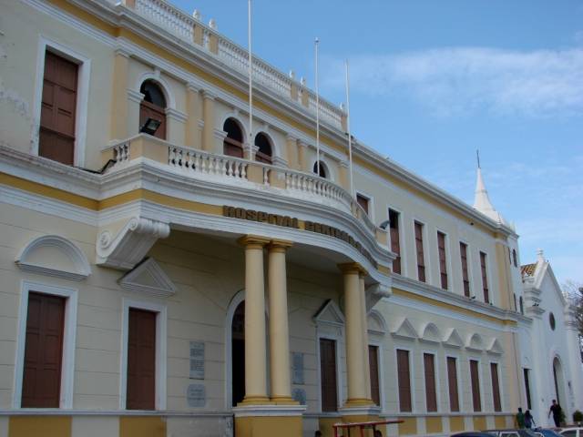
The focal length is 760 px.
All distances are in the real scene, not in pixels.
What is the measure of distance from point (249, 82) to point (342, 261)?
509 centimetres

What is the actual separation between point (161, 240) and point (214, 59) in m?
4.87

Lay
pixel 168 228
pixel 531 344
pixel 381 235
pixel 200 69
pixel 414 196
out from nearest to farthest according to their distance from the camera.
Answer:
pixel 168 228 → pixel 200 69 → pixel 381 235 → pixel 414 196 → pixel 531 344

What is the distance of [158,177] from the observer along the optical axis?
14.7 metres

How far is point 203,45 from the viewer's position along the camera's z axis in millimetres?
18672

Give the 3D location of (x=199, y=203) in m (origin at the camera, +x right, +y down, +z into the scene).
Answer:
(-1.86, -0.30, 15.35)

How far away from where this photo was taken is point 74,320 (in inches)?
555

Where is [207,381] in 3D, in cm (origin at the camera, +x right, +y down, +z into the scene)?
(-183, 354, 1661)

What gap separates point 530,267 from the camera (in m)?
40.3

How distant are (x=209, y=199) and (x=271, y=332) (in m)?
3.02

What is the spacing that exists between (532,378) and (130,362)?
2456 centimetres

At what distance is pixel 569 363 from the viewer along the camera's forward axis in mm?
40500

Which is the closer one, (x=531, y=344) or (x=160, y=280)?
(x=160, y=280)

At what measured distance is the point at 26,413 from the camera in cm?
1288

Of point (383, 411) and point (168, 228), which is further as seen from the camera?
point (383, 411)

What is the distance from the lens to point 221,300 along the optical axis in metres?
17.5

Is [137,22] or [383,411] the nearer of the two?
[137,22]

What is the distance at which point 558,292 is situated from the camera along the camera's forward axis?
4128cm

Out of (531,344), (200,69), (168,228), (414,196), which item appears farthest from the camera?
(531,344)

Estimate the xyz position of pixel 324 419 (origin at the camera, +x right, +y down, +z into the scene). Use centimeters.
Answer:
(86, 519, 1972)

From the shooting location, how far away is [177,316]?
53.3 feet

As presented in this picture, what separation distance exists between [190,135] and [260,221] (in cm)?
311

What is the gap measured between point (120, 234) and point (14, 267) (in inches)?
80.5
